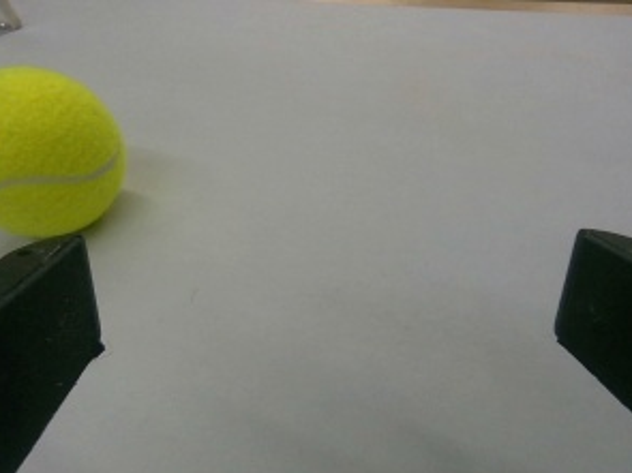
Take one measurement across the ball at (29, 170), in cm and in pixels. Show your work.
True span ≈ 6.3 cm
Opposite edges: (29, 67), (29, 236)
Apparent span = 236 - 67 = 169 px
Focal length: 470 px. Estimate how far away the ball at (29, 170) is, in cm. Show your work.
Distance from the camera = focal length × true span / apparent span = 470 × 6.3 / 169 = 17.5 cm
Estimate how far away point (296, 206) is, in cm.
20.3
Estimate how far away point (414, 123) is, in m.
0.244
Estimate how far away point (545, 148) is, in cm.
21.8
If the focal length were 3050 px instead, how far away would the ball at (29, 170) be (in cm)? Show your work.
Distance from the camera = focal length × true span / apparent span = 3050 × 6.3 / 169 = 113.7 cm
